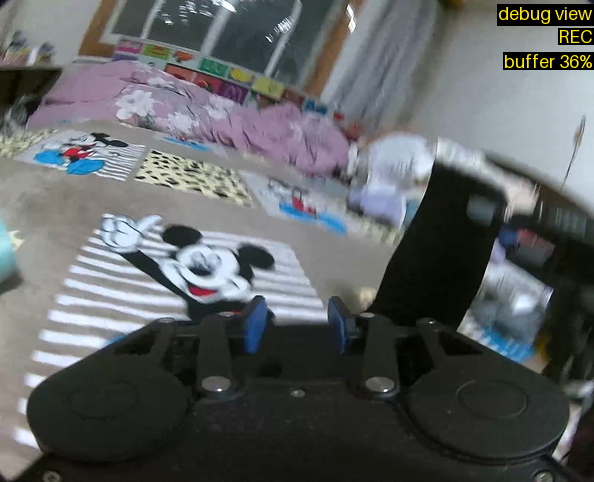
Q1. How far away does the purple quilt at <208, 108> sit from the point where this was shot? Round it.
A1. 116 centimeters, roughly.

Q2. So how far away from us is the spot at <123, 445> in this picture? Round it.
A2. The depth is 3 centimeters.

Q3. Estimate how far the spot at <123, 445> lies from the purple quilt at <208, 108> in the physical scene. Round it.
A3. Straight line: 136 centimeters.

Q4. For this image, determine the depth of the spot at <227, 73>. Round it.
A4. I'd estimate 130 centimeters.

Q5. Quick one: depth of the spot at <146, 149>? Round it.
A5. It's 68 centimeters away.

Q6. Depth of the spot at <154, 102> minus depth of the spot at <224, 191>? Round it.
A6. 36 centimeters behind.

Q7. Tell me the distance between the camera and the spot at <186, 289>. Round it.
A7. 27 centimeters, roughly.

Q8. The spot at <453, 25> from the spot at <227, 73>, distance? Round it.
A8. approx 179 centimeters

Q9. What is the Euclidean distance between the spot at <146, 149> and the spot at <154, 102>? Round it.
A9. The distance is about 48 centimeters.

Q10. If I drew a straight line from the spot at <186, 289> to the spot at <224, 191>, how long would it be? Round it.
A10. ~38 centimeters

